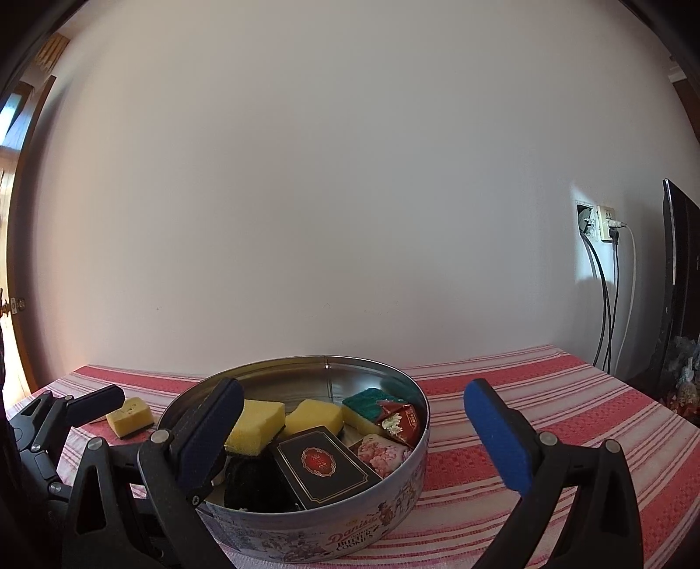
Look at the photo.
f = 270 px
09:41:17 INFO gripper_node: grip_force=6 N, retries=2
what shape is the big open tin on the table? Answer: round
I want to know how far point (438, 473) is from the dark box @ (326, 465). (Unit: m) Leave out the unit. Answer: 0.101
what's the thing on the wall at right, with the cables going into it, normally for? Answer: supplying electrical power
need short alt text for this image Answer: Robot grippers by an open cookie tin on a striped tablecloth
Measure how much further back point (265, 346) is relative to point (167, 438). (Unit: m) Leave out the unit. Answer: 0.351
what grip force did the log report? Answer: 6 N
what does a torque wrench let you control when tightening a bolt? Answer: the torque applied
